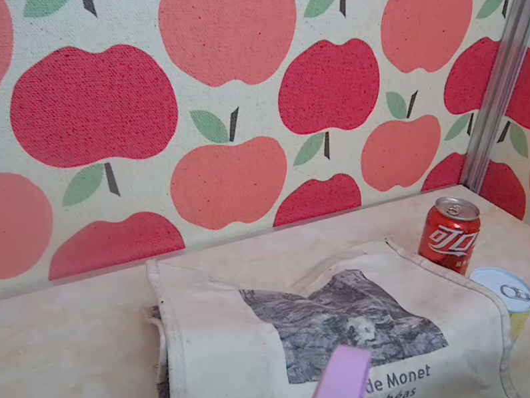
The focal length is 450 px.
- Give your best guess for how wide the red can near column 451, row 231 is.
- Probably around 6.2 cm.
